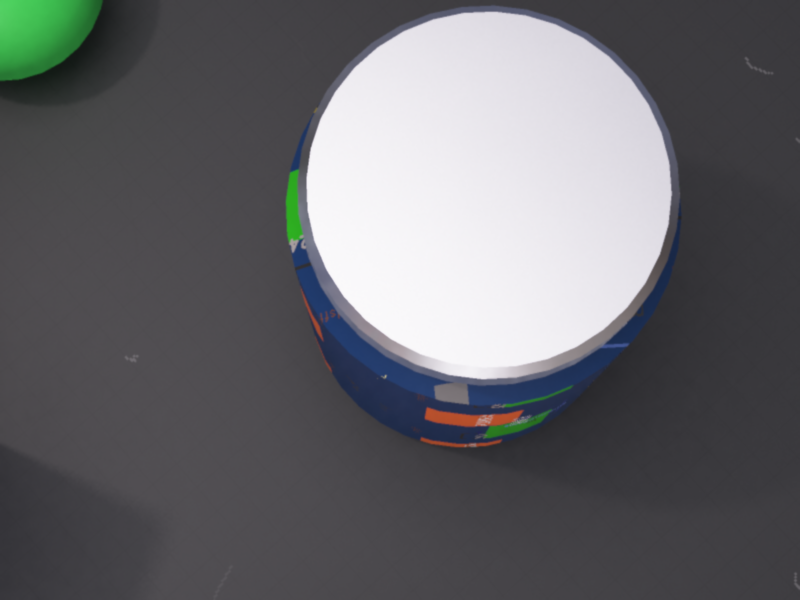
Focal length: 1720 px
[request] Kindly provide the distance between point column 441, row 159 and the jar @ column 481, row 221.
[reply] About 1.5 centimeters.
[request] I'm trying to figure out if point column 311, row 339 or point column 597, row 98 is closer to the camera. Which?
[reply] Point column 597, row 98.
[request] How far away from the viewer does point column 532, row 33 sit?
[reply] About 34.7 centimeters.
